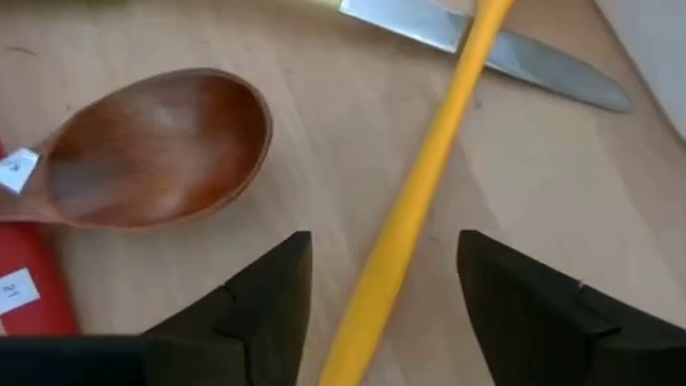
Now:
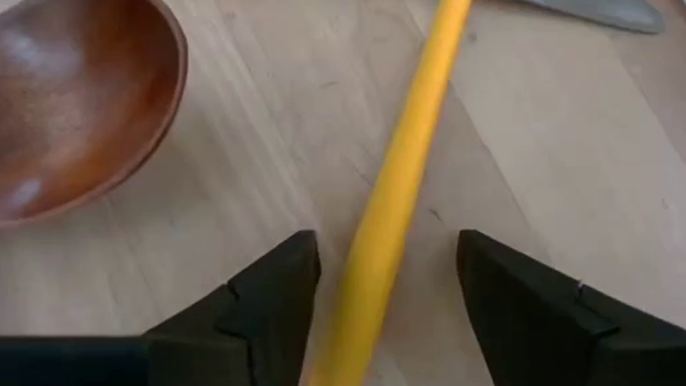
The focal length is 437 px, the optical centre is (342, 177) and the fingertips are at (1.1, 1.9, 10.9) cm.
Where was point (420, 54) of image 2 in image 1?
[436, 111]
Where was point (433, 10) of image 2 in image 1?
[449, 78]
